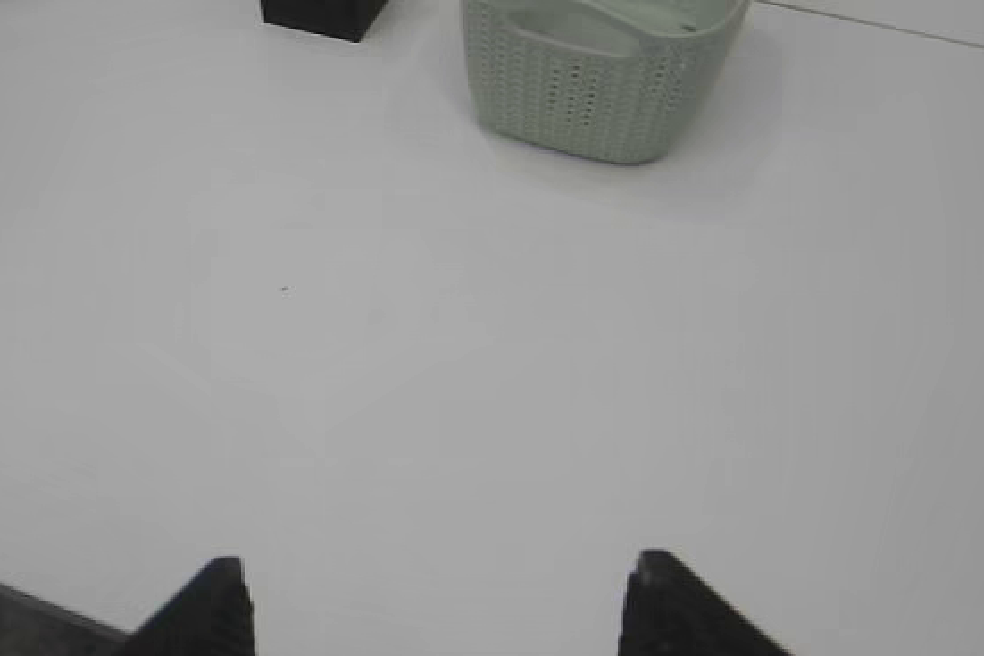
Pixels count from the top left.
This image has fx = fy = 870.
Q1. How far forward is the basket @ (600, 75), measured from the fingertips along where the gripper points?
A1. Roughly 39 centimetres ahead of the tips.

Q2. does the tool need to go right to center on the basket
True or false?
A2. true

Q3. image from the wrist: is it up or down to get on the basket
A3. Shift up, then it points at the basket.

